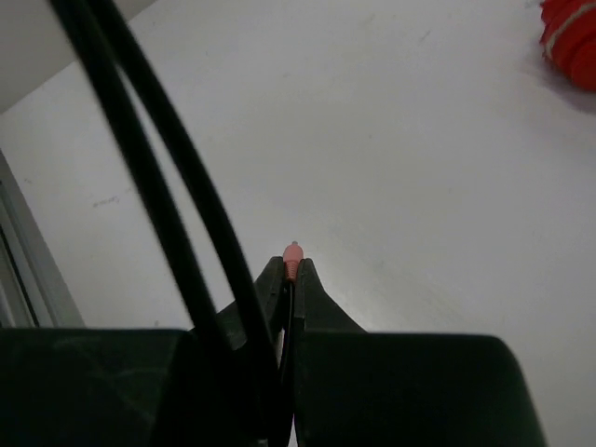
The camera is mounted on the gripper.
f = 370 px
Compute the depth difference, the surface at [298, 242] minus the surface at [578, 345]. A rough figure will do. 0.07 m
Straight-line distance, the surface at [415, 300] to the surface at [74, 247]? A rough figure will do. 0.29 m
Find the distance between the surface at [298, 242] and the surface at [369, 308]. A rough figure will do. 0.07 m
The surface at [369, 308] vs the surface at [74, 247], which is nearer the lens? the surface at [369, 308]
How far is it from the surface at [578, 345] over to the surface at [391, 169]? A rough figure will do. 0.16 m
Is the surface at [330, 22] nearer to the camera than the surface at [391, 169], or the other way round? the surface at [391, 169]
how far away is the surface at [415, 300] from the camera in this shot
A rough figure will do. 0.22 m
